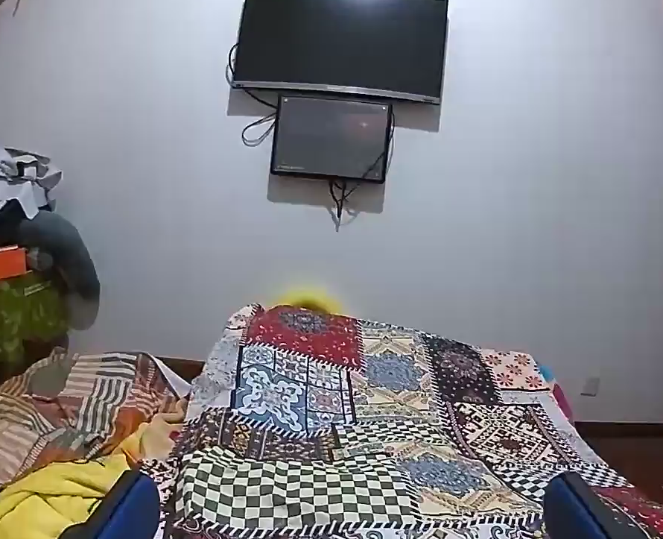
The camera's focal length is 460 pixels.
Give me the range from the camera to the surface at x=354, y=4. (in cm) Answer in JSON.
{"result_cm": 148}
the depth at the surface at x=352, y=49, in cm? Answer in JSON.
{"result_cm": 150}
The surface at x=352, y=49 and the surface at x=311, y=469: distance, in cm? Answer in JSON.
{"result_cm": 144}
How far is the surface at x=552, y=13 from the surface at x=354, y=4, in cm? Answer in JSON.
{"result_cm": 80}
Do you think the surface at x=311, y=469 or the surface at x=552, y=13 is closer to the camera? Answer in JSON.
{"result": "surface at x=311, y=469"}
Looking at this photo, what's the depth of the surface at x=376, y=294, in cm? Answer in JSON.
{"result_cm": 171}
